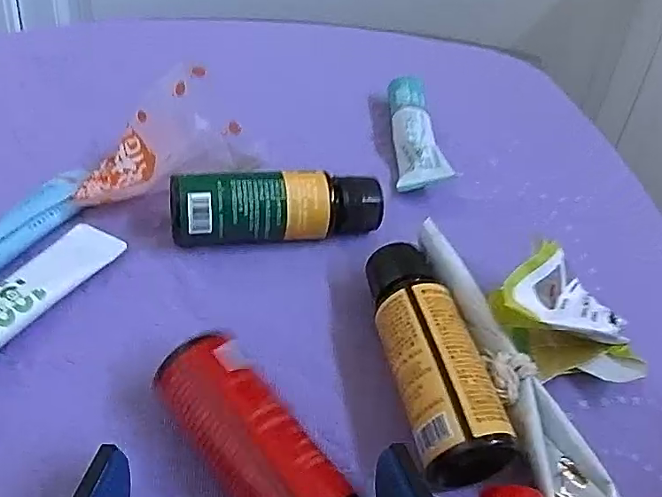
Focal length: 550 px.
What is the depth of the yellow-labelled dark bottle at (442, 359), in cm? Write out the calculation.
True size ≈ 2.3 cm
Edges: (392, 377), (478, 348)
Size in the image = √((478 − 392)² + (377 − 348)²) = 91 px
Distance = focal length × true size / size in the image = 550 × 2.3 / 91 = 13.9 cm
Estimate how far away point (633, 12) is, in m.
0.515
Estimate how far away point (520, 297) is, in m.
0.130
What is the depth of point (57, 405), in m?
0.139
